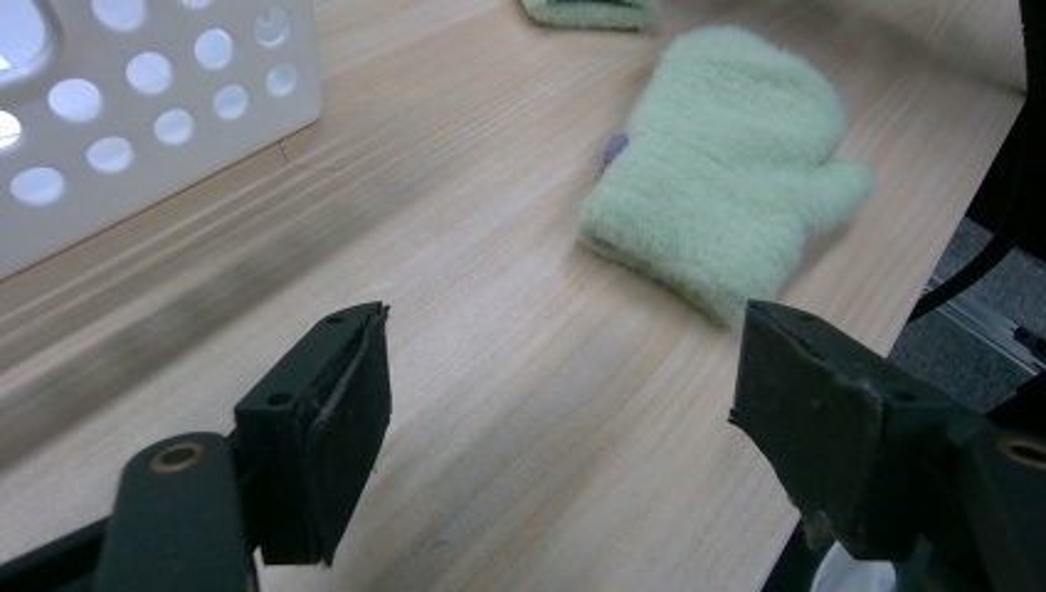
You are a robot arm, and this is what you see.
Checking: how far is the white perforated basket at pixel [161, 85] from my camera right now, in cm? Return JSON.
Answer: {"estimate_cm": 11.8}
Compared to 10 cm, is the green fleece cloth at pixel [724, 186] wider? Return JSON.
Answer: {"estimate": false}
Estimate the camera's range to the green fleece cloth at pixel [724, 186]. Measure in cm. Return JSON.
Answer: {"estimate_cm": 15.4}
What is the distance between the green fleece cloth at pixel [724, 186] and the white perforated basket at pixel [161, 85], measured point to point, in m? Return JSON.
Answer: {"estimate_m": 0.144}
